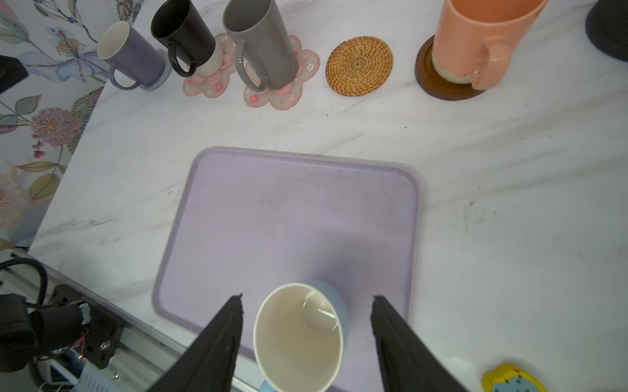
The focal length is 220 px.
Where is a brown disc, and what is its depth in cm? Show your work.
Location: (358, 68)
Edge pixels: (326, 78), (391, 54)
Size in the image = √((391 - 326)² + (78 - 54)²) = 69 px
Real size ≈ 10.8 cm
Distance from the camera = focal length × real size / size in the image = 220 × 10.8 / 69 = 34.4 cm
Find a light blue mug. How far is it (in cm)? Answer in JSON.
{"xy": [282, 339], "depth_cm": 23.1}
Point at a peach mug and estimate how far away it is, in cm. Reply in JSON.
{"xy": [482, 27], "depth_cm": 21.6}
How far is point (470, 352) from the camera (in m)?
0.235
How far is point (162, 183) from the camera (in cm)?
42.9
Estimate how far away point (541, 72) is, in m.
0.285
